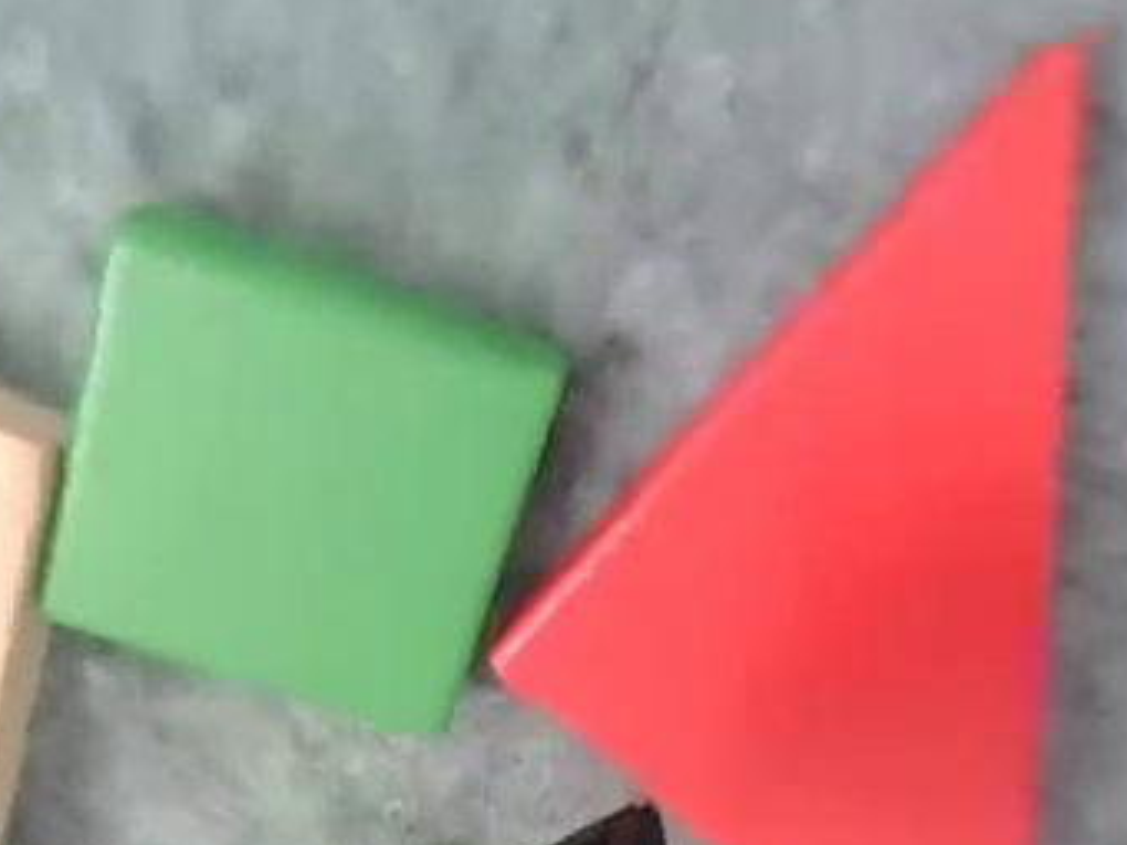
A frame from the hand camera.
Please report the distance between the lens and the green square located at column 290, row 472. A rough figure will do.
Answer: 12 cm from the camera.
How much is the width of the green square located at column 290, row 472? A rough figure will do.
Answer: About 4 cm, judging by the image.
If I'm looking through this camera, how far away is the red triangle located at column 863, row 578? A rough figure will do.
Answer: I'd say 13 cm.
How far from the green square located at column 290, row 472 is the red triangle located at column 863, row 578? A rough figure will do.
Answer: ~5 cm
